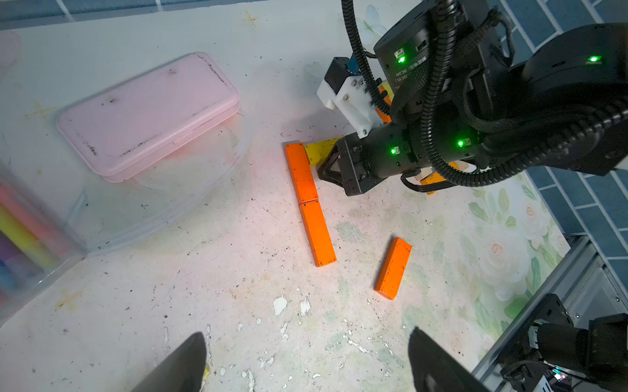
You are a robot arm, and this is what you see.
Which direction and how far sideways to align the fingertips with the orange block at 397,256? I need it in centimetres. 14.3cm right, approximately.
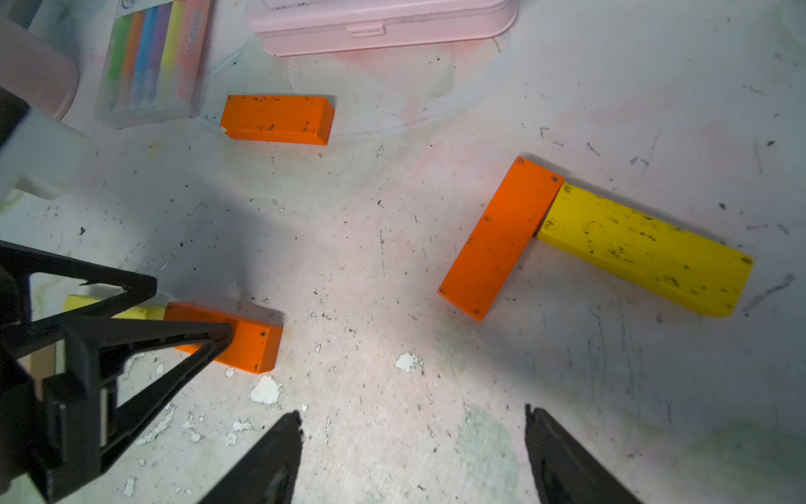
Which direction and how far sideways to align the fingertips with the yellow block at 664,258? I need it in centimetres. 12.6cm right, approximately.
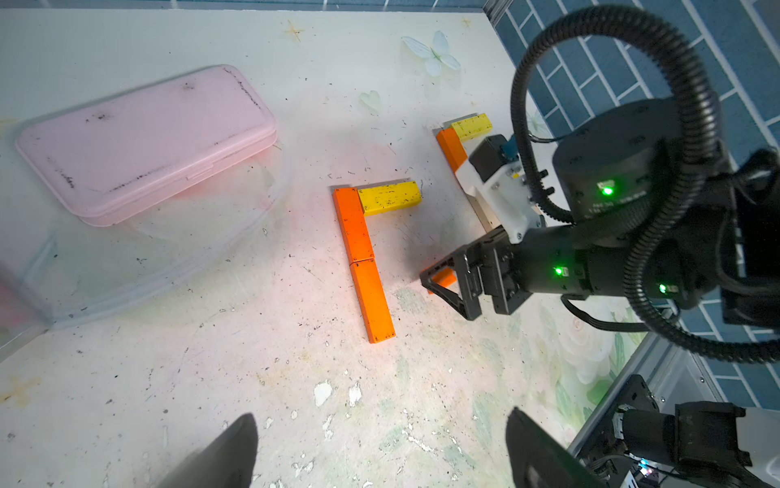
Which direction and how far sideways to align the fingertips with the orange block at 364,270? I need it in centimetres. 2.0cm left, approximately.
